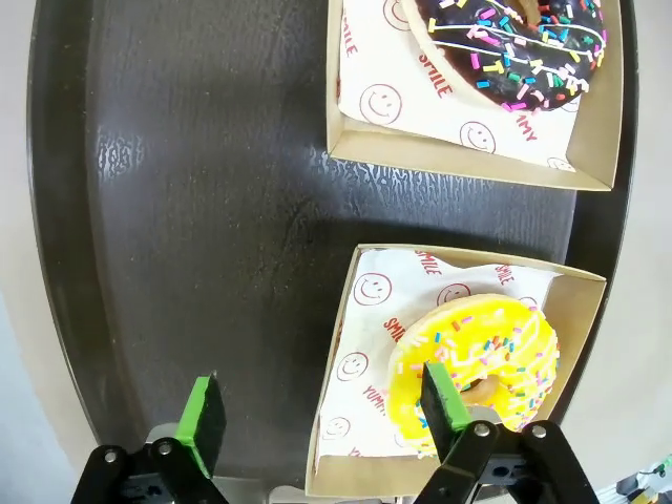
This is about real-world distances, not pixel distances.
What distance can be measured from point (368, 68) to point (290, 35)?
0.124ft

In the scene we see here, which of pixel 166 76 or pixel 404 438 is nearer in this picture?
pixel 166 76

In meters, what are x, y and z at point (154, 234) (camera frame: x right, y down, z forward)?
(-0.084, -0.012, 0.170)

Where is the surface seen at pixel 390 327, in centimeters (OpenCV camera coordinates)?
(3.0, 3.3, 18.5)

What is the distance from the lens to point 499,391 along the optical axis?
6.76 inches

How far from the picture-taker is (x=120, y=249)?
171 millimetres

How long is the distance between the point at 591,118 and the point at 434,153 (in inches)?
3.47

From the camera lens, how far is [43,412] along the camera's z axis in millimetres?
203

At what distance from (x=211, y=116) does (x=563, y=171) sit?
16.2cm

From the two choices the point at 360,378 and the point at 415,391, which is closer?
the point at 415,391

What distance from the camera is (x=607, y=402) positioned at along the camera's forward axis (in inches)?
9.48

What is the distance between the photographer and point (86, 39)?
13.5 centimetres

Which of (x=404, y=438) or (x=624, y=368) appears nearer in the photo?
(x=404, y=438)

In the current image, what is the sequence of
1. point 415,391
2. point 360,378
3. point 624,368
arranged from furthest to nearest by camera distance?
point 624,368 > point 360,378 > point 415,391

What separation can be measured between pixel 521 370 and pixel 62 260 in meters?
0.231

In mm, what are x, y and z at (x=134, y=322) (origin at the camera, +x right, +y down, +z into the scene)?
(-104, 34, 184)

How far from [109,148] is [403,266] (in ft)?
0.491

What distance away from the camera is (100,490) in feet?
0.222

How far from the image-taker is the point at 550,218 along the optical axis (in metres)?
0.181

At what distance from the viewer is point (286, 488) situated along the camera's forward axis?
0.230 metres

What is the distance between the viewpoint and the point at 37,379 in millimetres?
194

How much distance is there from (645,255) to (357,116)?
22.0 centimetres

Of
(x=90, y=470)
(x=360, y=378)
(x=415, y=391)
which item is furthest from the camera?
(x=360, y=378)
